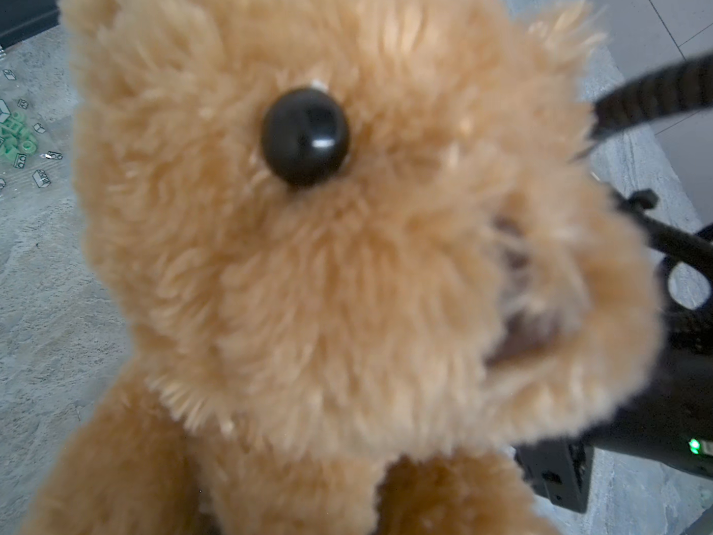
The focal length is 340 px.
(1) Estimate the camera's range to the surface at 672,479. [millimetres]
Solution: Its depth is about 397 mm.
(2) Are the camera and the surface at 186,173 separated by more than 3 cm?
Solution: Yes.
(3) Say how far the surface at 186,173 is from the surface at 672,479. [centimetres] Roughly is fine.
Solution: About 52 cm apart.
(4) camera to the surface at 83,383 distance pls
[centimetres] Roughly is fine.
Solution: Close to 17 cm.
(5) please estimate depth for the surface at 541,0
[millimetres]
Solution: The camera is 596 mm from the surface at 541,0.
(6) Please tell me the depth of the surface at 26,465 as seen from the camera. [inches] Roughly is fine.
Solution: The camera is 6 in from the surface at 26,465.
